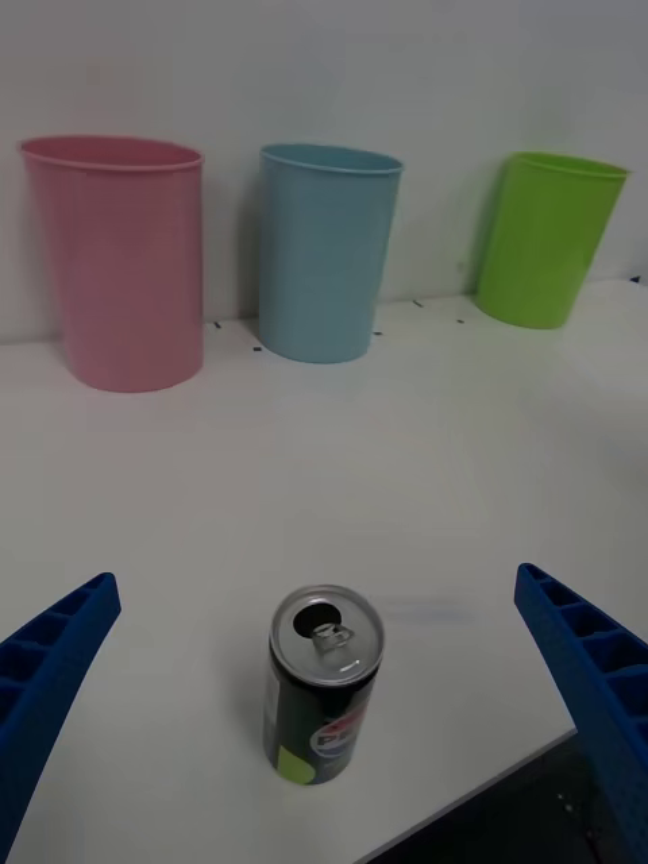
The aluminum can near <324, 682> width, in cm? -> 4.8 cm.
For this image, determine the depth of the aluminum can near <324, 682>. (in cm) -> 22.2 cm.
